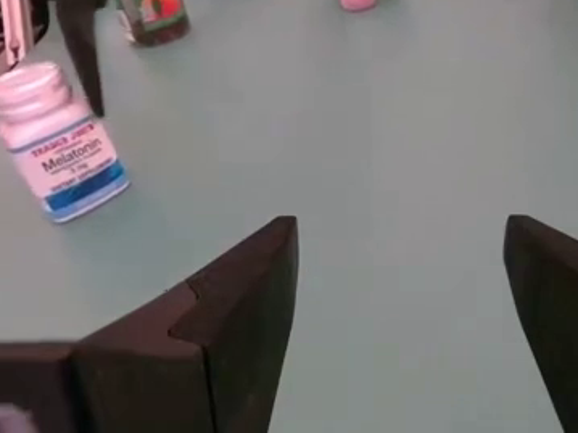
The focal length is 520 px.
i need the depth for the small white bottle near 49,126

278 millimeters.

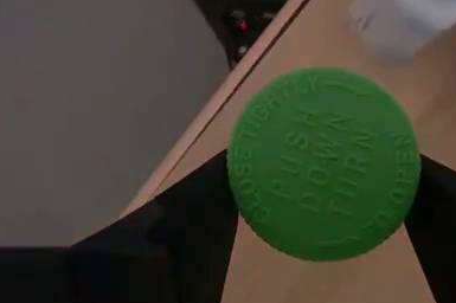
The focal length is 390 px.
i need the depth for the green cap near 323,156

84 millimeters.

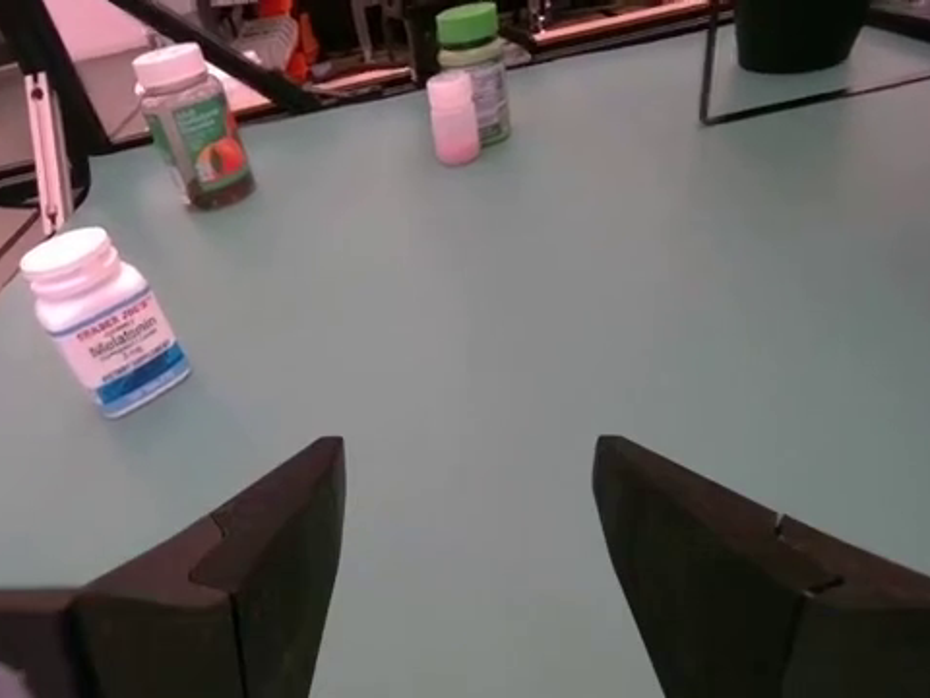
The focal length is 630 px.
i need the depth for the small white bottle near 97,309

285 millimeters.

